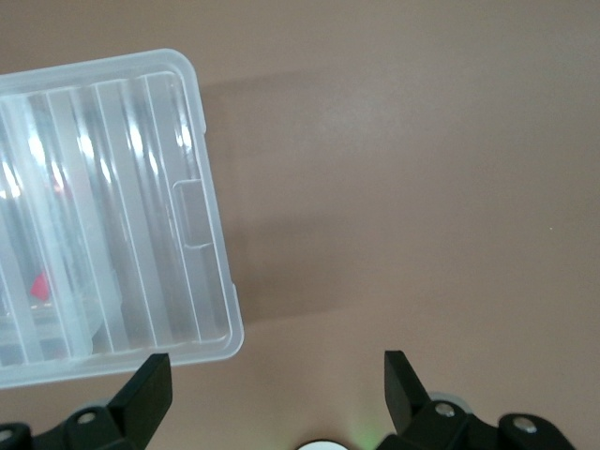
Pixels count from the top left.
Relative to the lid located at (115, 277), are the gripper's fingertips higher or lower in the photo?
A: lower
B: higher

A

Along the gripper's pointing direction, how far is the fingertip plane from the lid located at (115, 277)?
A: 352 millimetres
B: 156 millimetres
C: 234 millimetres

A

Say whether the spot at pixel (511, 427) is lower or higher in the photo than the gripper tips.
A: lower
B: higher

A

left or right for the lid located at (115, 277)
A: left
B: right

A

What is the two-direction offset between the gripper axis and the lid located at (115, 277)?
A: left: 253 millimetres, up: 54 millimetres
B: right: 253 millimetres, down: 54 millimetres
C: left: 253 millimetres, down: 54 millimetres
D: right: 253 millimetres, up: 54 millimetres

C

